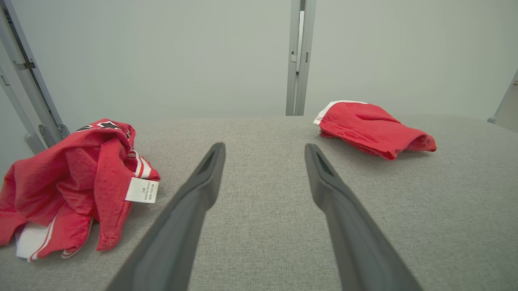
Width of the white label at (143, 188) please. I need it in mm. 30 millimetres
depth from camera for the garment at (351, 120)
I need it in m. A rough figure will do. 0.34 metres
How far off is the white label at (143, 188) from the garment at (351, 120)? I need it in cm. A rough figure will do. 32 centimetres
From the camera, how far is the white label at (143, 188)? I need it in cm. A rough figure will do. 23 centimetres
